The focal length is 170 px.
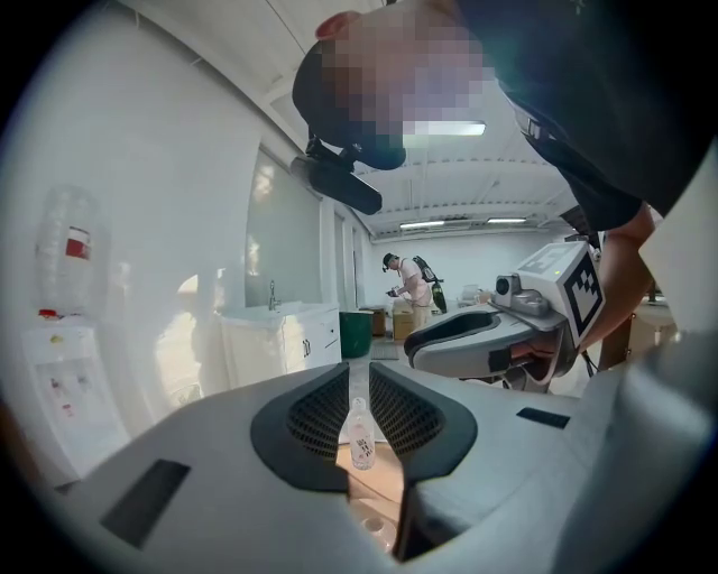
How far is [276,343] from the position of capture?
0.914 meters

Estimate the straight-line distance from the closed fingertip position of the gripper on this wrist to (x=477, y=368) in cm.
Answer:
8.7

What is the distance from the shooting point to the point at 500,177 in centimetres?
243.9

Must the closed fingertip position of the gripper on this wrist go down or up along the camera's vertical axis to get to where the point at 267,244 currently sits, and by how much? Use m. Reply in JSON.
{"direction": "up", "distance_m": 0.481}

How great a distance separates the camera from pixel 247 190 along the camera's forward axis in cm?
125.8

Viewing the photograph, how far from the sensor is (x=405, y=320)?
3.092 metres

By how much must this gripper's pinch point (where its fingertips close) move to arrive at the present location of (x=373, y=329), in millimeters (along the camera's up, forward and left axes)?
(-912, 3347, -317)

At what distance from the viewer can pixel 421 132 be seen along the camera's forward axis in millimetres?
1448

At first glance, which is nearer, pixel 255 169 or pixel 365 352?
pixel 255 169

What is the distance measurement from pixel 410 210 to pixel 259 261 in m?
4.034

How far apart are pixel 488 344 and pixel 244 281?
1.555m

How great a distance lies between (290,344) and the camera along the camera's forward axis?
1.026 meters

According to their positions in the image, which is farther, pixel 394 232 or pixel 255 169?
pixel 394 232

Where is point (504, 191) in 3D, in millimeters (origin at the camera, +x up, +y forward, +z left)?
(2110, 2854, -3359)

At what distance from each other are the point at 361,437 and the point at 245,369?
1.043 m

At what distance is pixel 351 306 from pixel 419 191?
123.16 inches

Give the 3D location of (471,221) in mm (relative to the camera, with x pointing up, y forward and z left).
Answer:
(1793, 4205, -3313)

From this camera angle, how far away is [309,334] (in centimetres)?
125.9

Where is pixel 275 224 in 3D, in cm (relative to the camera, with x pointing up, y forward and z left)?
(70.4, 186.4, 98.8)

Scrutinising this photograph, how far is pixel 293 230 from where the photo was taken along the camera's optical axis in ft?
7.278

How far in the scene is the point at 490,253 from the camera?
14.475 feet

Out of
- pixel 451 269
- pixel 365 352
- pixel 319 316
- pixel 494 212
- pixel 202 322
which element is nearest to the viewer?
pixel 202 322

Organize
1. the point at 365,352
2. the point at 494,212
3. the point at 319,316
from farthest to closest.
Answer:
1. the point at 494,212
2. the point at 365,352
3. the point at 319,316

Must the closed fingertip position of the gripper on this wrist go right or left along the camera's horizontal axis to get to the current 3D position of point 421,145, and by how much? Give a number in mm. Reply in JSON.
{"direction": "right", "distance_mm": 942}

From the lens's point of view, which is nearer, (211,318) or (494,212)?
(211,318)

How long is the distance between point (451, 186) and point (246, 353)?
4.283 metres

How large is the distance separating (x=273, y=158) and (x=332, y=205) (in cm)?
150.0
